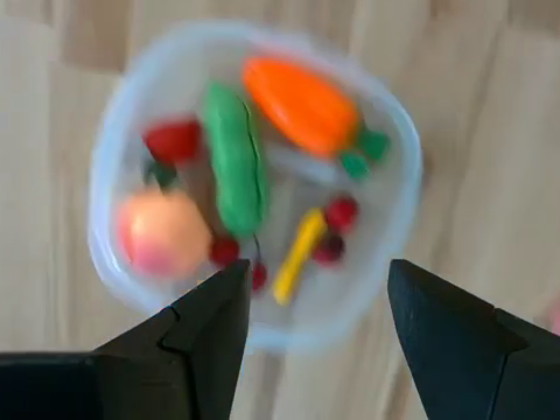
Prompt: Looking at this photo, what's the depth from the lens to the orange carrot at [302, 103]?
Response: 19.9 cm

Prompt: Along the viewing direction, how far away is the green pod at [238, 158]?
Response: 20.6 cm

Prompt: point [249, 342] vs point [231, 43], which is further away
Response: point [249, 342]

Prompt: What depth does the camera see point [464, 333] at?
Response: 6.8 cm

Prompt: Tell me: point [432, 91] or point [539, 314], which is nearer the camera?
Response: point [432, 91]

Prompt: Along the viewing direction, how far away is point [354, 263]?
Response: 26.1 cm

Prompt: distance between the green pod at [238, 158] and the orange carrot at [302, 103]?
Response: 4.5 cm

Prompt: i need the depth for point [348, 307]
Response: 26.9 cm

